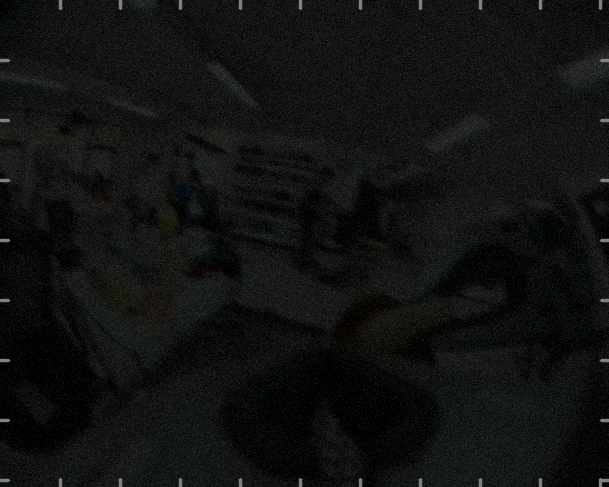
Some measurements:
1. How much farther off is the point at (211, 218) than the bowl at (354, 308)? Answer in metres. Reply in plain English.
2.80 m.
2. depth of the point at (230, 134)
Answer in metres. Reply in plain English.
Its depth is about 4.37 m.
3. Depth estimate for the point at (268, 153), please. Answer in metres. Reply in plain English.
About 3.65 m from the camera.
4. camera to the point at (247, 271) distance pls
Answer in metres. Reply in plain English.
The camera is 2.44 m from the point at (247, 271).
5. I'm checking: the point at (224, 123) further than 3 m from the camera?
Yep.
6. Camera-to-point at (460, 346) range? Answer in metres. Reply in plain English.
Looks like 0.07 m.
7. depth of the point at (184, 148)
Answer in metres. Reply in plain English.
Roughly 4.71 m.
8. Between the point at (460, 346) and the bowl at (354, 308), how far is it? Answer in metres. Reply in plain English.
Looks like 0.08 m.
